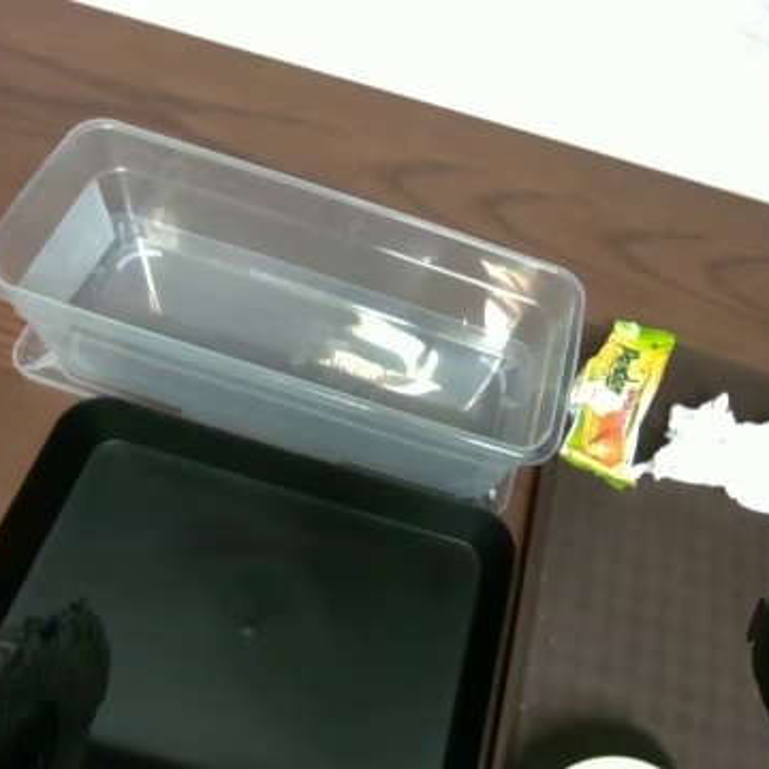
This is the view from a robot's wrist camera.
Does the brown tray @ column 656, row 565 lie closer than 20 centimetres to the tips of the claw? Write 1 for yes and 0 for no.
Answer:
0
How far ahead, along the approach direction, is the black tray @ column 295, row 586 from the gripper fingers? In cm, please. A rough figure will do. Tell me briefly.
Answer:
24 centimetres from the fingertips.
Ignoring left-right and up-down, how far ahead of the fingers along the approach axis is the white tissue @ column 723, row 451? In cm, please. A rough figure will do. Tell me briefly.
Answer:
About 34 centimetres, forward only.
Find the left/right offset of the white tissue @ column 723, row 451 relative to the tips of the gripper. In cm, please. A rough figure will do. Tell me briefly.
Answer:
About 21 centimetres to the right, I think.
